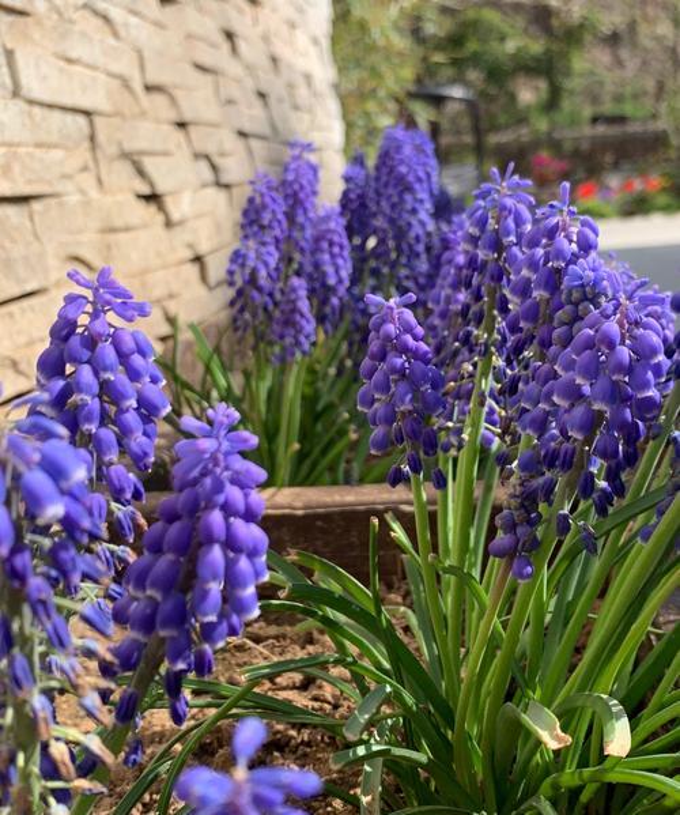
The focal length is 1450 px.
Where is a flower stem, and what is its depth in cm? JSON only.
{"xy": [514, 641], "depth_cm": 41.0}
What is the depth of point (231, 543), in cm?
32.0
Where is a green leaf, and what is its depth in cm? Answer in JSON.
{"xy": [293, 666], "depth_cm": 42.6}
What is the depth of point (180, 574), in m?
0.323
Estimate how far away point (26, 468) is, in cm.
29.5
